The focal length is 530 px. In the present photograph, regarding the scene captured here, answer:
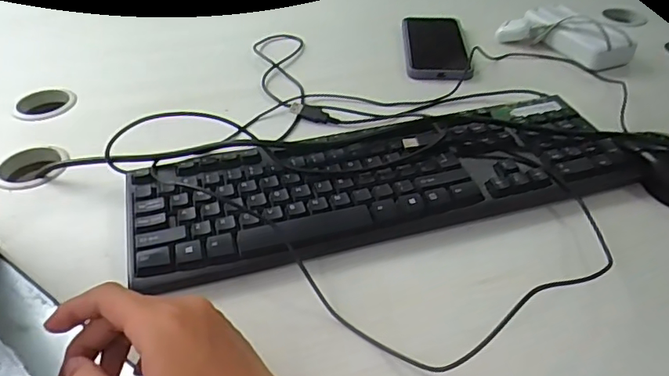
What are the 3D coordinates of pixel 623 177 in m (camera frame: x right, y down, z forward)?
(0.262, -0.010, 0.479)

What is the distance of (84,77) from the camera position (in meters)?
0.642

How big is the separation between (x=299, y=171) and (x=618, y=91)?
37.8cm

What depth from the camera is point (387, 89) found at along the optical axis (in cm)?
63.0

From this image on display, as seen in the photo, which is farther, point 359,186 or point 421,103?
point 421,103

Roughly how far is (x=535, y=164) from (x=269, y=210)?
0.242 meters

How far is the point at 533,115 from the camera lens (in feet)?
1.736

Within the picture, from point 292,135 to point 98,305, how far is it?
0.999 feet

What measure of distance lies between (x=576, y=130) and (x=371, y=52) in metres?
0.290

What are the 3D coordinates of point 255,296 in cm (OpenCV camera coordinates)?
(-5.8, 8.0, 39.0)

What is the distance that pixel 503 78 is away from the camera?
629 mm

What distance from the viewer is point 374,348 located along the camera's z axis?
0.359 meters

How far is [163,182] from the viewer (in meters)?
0.455

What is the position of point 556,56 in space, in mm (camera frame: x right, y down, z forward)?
(290, -171, 692)

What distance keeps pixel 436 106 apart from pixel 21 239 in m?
0.412

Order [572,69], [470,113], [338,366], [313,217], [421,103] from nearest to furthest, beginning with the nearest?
[338,366]
[313,217]
[470,113]
[421,103]
[572,69]

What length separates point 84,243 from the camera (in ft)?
1.445

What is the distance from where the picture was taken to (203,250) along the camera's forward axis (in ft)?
1.320

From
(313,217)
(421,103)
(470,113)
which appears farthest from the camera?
(421,103)

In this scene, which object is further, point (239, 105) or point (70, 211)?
point (239, 105)

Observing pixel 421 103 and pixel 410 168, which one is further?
pixel 421 103

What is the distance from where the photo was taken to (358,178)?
0.458m

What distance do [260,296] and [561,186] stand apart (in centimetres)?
27.5
